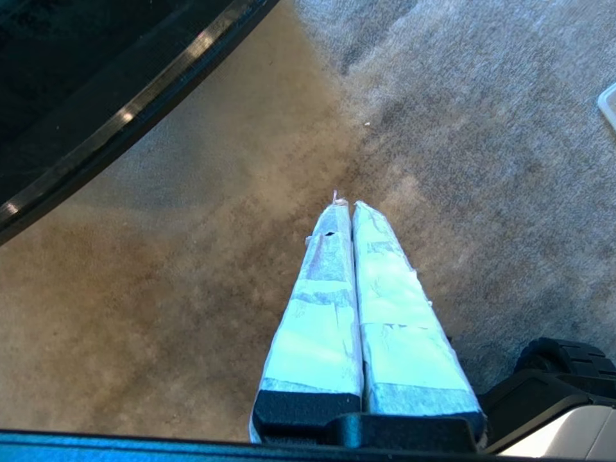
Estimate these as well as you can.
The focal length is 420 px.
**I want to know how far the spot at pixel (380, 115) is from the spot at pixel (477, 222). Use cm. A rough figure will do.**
Approximately 20 cm.

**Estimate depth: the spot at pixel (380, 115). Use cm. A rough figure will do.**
Approximately 56 cm.

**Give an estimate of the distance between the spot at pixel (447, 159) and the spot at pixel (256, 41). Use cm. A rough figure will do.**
Approximately 30 cm.

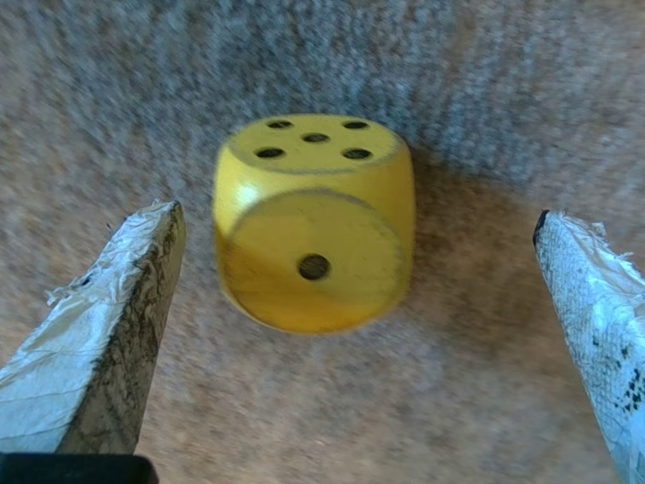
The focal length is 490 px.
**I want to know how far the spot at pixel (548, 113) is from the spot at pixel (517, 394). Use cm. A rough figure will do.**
Approximately 12 cm.

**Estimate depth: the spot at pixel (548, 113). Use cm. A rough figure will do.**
Approximately 15 cm.

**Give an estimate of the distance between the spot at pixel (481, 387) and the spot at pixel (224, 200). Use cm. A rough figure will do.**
Approximately 15 cm.

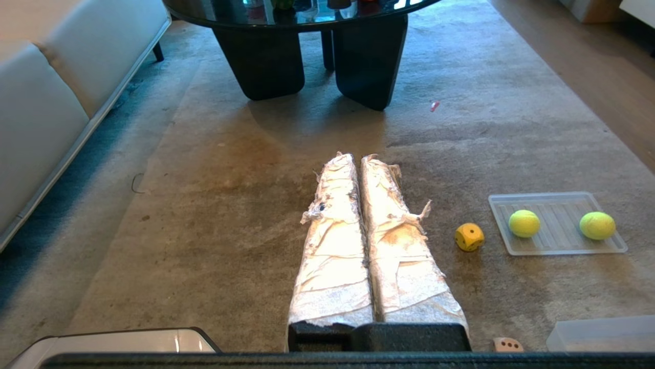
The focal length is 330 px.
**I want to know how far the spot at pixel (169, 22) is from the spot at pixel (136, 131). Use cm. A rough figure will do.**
Approximately 63 cm.

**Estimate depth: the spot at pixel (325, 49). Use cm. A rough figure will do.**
Approximately 141 cm.

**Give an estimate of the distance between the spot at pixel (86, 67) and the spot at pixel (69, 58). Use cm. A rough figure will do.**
Approximately 6 cm.

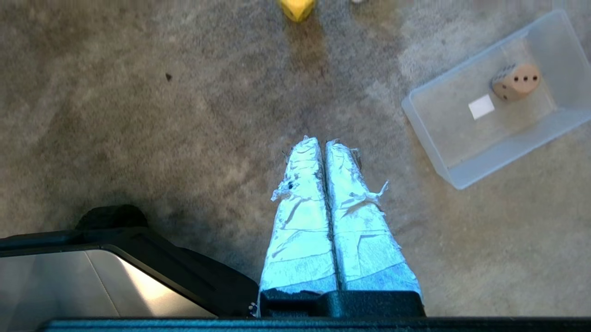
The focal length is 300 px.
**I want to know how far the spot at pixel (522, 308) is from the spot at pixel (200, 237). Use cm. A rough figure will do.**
Approximately 65 cm.

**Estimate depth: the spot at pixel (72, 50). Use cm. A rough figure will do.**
Approximately 54 cm.

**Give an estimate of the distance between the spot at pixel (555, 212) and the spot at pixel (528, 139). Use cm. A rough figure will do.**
Approximately 17 cm.

